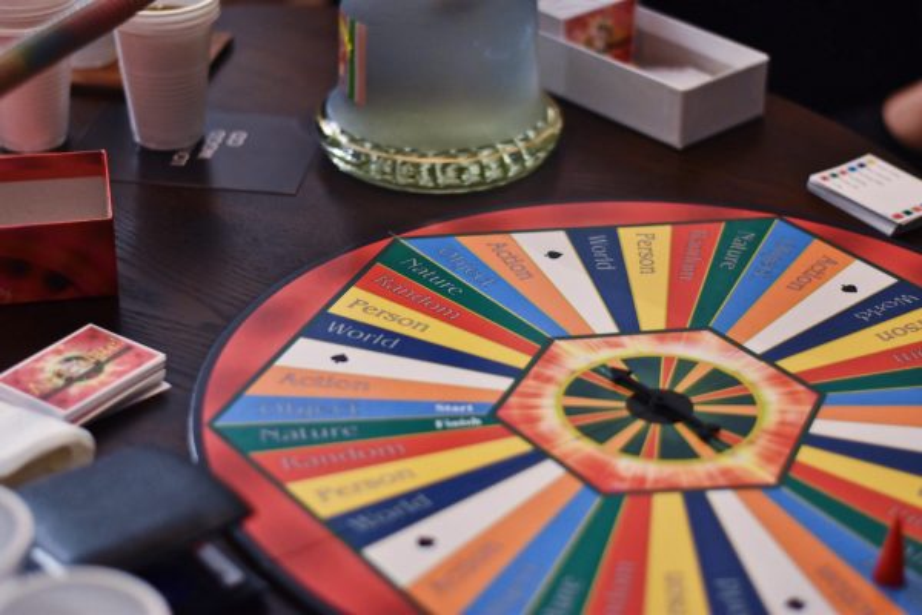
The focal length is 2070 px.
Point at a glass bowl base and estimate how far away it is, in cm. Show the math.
Pixel: (443, 162)
Edge pixels: (332, 159), (553, 146)
Apparent size = sqrt((553 - 332)^2 + (159 - 146)^2) = 221 px
Physical size: about 13.5 cm
Distance = focal length * physical size / apparent size = 2070 * 13.5 / 221 = 126.4 cm
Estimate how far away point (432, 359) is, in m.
1.105
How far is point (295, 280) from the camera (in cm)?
116.7
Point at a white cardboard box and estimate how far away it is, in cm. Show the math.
Pixel: (661, 80)
Edge pixels: (541, 68), (762, 89)
Apparent size = sqrt((762 - 541)^2 + (89 - 68)^2) = 222 px
Physical size: about 14.5 cm
Distance = focal length * physical size / apparent size = 2070 * 14.5 / 222 = 135.2 cm
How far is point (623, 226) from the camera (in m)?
1.229
